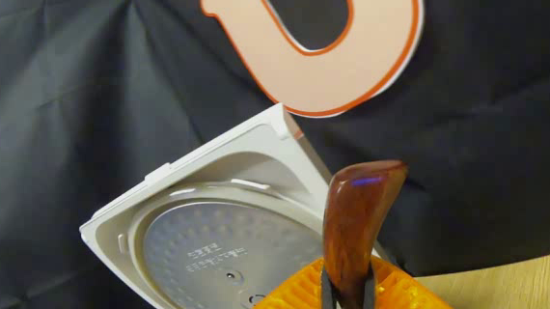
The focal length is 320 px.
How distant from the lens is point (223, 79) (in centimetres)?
49.5

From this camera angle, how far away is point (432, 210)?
1.116ft

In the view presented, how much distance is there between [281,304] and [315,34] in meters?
0.289

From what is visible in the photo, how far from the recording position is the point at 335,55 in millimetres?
296

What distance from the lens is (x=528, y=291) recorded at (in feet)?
0.923

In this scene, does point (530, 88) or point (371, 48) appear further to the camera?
point (371, 48)

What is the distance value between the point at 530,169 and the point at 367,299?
25.0 centimetres

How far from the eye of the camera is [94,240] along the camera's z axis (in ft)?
0.705

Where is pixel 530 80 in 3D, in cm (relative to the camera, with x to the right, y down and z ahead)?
(20.6, -6.4, 18.3)

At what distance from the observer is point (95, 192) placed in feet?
1.839

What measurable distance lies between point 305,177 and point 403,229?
0.302 metres

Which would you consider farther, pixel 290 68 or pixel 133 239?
pixel 290 68

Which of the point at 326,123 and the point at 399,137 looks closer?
the point at 399,137

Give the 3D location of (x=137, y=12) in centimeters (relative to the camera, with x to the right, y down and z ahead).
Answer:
(-38.1, -39.1, 67.2)

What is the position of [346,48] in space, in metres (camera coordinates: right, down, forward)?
(0.068, -0.117, 0.281)

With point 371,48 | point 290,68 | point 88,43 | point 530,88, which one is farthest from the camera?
point 88,43

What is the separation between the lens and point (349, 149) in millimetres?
365

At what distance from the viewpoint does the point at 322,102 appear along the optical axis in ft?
1.124

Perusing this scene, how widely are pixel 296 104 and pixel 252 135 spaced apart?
0.223 meters

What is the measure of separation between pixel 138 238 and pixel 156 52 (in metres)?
0.579

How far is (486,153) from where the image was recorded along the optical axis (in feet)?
0.807

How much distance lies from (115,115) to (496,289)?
0.799m

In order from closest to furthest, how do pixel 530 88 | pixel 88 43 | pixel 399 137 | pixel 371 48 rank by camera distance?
pixel 530 88, pixel 371 48, pixel 399 137, pixel 88 43
